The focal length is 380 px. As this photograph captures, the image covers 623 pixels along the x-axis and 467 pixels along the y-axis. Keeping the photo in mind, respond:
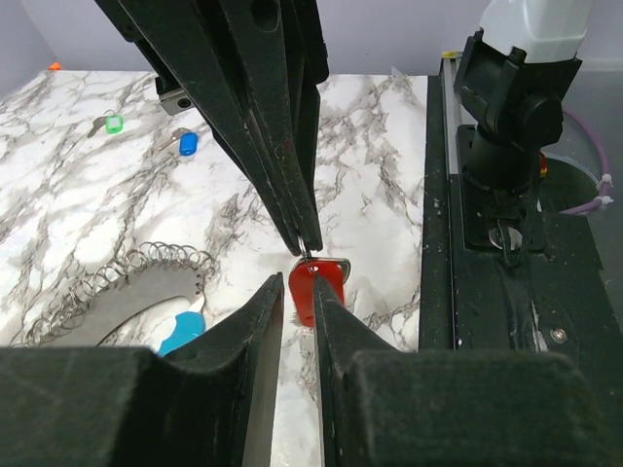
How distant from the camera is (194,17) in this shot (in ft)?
0.359

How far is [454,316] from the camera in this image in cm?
31.9

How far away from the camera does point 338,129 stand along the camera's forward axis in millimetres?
506

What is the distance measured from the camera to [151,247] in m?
0.390

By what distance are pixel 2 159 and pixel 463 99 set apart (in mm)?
601

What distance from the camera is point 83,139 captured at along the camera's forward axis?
1.782ft

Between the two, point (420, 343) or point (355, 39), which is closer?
point (420, 343)

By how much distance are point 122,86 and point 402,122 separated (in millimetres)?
482

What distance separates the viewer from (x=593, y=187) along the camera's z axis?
15.76 inches

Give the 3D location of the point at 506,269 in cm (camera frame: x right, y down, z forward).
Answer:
(17.2, 2.9, 33.9)

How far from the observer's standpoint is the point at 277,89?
0.122 m

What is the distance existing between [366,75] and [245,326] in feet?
1.932

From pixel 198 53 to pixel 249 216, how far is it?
0.300 metres

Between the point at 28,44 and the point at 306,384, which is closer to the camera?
the point at 306,384

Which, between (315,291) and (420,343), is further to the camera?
(420,343)

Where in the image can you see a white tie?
[604,199]

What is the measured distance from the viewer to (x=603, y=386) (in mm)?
266

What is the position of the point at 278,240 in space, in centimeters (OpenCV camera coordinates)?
(-3.5, 0.3, 38.5)
